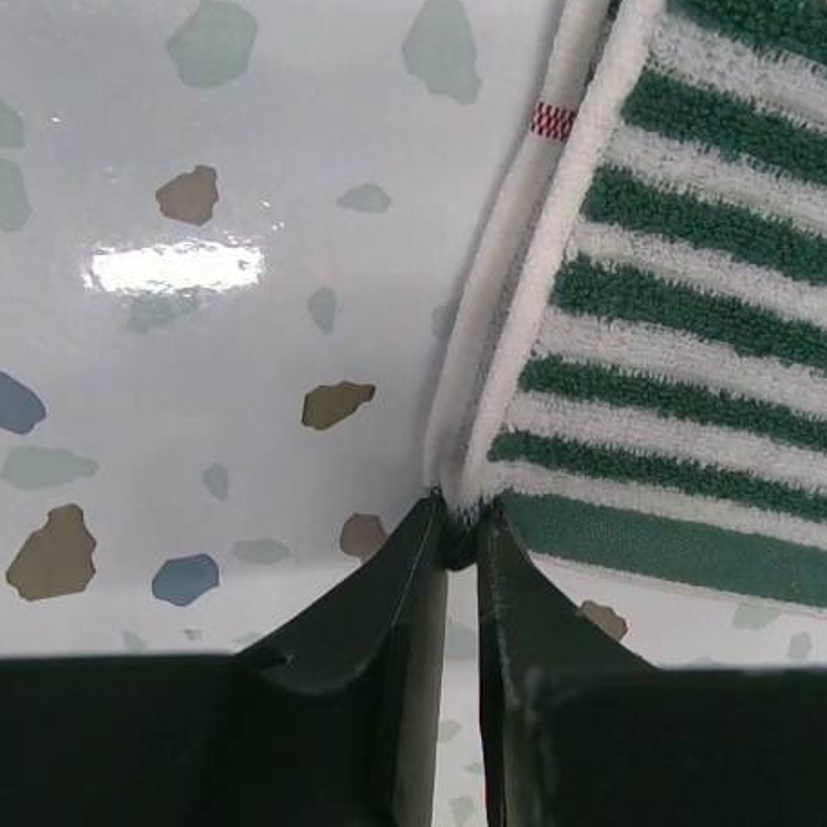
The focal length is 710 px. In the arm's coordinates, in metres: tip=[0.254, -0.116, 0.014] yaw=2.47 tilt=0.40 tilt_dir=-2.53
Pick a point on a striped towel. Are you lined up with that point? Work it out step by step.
Striped towel: at (755, 364)
Where the gripper would land: (461, 514)
Gap right in the image ~ 0.060 m
Gap up in the image ~ 0.030 m
Image right, in the arm's axes = (cos(yaw), sin(yaw)) = (cos(2.47), sin(2.47)) = (-0.783, 0.622)
Image up, in the arm's axes = (-sin(yaw), cos(yaw)) = (-0.622, -0.783)
Move = gap right * image right + gap up * image up = 0.060 * (-0.783, 0.622) + 0.030 * (-0.622, -0.783) = (-0.066, 0.014) m
Target = tip + move = (0.254, -0.116) + (-0.066, 0.014) = (0.188, -0.102) m
Distance to move = sqrt((-0.066)**2 + 0.014**2) = 0.067 m
Lined up (within 0.02 m)? 0.067 >= 0.02, so no
